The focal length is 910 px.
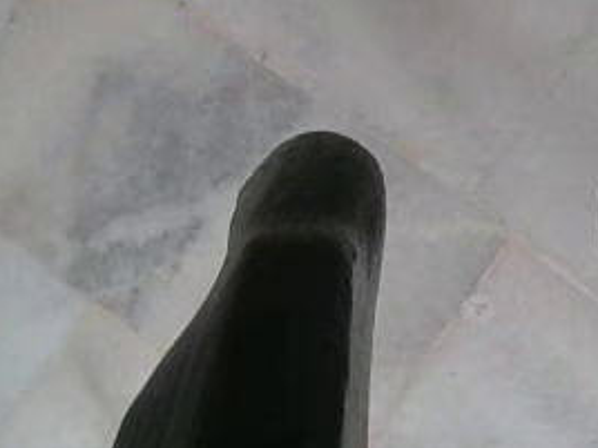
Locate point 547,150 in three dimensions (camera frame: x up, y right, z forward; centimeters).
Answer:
(4.8, 16.5, 59.4)

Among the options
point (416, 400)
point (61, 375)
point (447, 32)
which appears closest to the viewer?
point (447, 32)

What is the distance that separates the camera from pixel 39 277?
75.9cm

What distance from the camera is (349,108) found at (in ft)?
2.090

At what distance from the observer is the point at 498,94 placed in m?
0.598

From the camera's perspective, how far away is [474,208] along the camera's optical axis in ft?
2.034

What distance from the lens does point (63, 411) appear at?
2.548 ft

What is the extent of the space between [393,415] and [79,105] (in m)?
0.328

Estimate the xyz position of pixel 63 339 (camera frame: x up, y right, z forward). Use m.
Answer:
(-0.089, -0.181, 0.763)

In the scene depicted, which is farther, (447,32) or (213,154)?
(213,154)

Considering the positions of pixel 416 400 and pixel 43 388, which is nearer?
pixel 416 400

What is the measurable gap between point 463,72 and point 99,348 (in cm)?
35.9

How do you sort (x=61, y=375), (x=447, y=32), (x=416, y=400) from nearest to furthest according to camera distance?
(x=447, y=32)
(x=416, y=400)
(x=61, y=375)

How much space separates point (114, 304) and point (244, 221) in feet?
2.183

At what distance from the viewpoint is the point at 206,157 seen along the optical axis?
26.95 inches

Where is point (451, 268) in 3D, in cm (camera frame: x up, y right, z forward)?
(-3.1, 10.6, 63.5)

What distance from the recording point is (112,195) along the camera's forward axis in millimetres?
720

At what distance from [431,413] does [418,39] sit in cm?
26.5

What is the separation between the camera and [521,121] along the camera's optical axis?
1.956 feet

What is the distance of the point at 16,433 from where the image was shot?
798 mm

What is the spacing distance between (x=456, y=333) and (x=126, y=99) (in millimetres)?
296

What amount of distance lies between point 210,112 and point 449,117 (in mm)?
176

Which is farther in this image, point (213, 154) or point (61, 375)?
point (61, 375)
